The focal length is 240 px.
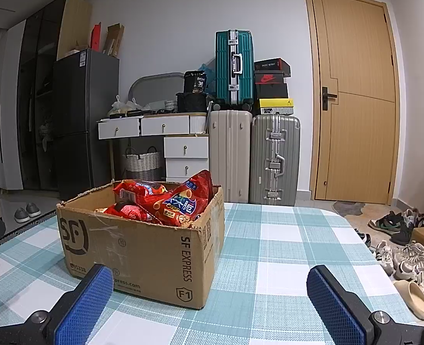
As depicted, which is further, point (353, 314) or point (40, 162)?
point (40, 162)

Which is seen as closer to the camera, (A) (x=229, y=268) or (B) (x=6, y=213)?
(A) (x=229, y=268)

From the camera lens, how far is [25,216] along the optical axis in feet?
5.056

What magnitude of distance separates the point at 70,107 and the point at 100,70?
0.448m

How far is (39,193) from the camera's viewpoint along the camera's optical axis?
2.239 m

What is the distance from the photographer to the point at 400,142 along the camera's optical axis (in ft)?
6.365

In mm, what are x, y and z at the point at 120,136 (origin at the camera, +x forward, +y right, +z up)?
(1895, -770, 321)

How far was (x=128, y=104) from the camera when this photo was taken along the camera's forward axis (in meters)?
2.097

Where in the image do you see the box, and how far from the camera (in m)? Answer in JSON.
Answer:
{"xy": [141, 240], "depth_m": 0.235}

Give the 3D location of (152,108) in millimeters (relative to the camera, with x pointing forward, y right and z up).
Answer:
(2171, -562, 626)

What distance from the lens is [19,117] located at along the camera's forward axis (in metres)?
2.122

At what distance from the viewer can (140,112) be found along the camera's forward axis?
6.356 ft

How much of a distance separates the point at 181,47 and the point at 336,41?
158.6 cm

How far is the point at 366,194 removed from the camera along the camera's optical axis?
6.984 ft

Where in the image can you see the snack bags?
[172,201]

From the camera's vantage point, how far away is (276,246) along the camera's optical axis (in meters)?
0.396

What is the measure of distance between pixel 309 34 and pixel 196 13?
1.156 meters

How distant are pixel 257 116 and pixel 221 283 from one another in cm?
164.2

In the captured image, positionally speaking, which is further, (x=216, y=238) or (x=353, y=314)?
(x=216, y=238)
